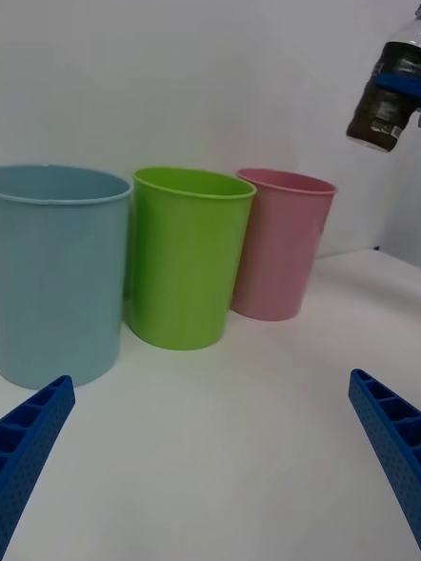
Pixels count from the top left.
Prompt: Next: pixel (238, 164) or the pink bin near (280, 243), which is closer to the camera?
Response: It's the pink bin near (280, 243).

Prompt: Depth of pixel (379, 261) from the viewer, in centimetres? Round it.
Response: Around 97 centimetres.

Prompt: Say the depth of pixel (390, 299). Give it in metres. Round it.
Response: Maybe 0.75 metres.

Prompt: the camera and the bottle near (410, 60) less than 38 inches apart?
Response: yes

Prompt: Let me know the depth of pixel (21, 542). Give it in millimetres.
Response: Approximately 270 millimetres.

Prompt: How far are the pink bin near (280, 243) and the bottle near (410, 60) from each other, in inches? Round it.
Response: About 11 inches.

